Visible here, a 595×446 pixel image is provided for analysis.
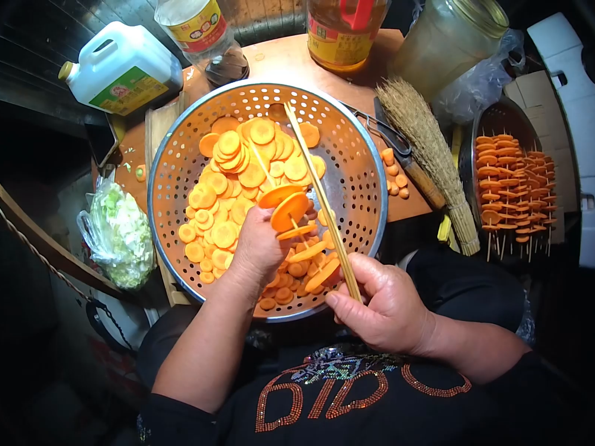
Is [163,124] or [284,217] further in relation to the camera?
[163,124]

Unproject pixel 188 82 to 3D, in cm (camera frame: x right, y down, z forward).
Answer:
(-22.0, -27.9, 35.7)

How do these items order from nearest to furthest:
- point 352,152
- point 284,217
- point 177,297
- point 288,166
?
point 284,217 < point 352,152 < point 288,166 < point 177,297

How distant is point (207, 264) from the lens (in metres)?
0.352

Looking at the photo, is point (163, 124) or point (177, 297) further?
point (177, 297)

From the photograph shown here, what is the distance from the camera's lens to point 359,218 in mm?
331

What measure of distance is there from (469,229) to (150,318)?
729 mm

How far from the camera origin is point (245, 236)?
0.824 ft

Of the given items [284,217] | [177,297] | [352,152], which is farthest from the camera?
[177,297]

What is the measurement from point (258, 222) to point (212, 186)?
159 mm

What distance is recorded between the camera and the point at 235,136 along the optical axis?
325 millimetres

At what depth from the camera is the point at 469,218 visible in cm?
33.4

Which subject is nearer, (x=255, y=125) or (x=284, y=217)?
(x=284, y=217)

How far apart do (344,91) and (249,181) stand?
0.762 ft

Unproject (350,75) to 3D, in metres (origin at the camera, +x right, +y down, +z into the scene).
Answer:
(0.095, -0.262, 0.340)

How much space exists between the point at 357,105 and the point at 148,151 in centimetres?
40.0

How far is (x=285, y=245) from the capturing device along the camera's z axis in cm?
25.7

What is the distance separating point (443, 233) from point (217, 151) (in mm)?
429

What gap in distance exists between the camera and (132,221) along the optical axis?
34.5cm

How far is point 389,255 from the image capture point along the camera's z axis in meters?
0.607

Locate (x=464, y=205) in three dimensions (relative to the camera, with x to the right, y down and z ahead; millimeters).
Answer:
(298, -29, 329)

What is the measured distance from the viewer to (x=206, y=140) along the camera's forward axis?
33.1cm

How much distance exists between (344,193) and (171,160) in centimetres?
27.6
